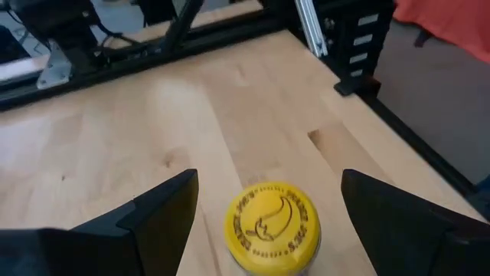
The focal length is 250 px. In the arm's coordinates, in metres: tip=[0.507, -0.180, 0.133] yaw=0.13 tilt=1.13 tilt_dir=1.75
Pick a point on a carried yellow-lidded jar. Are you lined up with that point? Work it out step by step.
Carried yellow-lidded jar: at (272, 233)
Going straight down, the gripper lands at: (272, 207)
Offset right in the image ~ -0.001 m
Offset up in the image ~ -0.013 m
Image right, in the arm's axes = (cos(yaw), sin(yaw)) = (cos(0.13), sin(0.13)) = (0.992, 0.130)
Image up, in the arm's axes = (-sin(yaw), cos(yaw)) = (-0.130, 0.992)
Move = offset right * image right + offset up * image up = -0.001 * (0.992, 0.130) + (-0.013) * (-0.130, 0.992) = (0.001, -0.013) m
Goal = tip + move = (0.507, -0.180) + (0.001, -0.013) = (0.508, -0.193) m
Length of the move = sqrt(0.001**2 + (-0.013)**2) = 0.013 m
Lined up (within 0.02 m)? 0.013 < 0.02, so yes
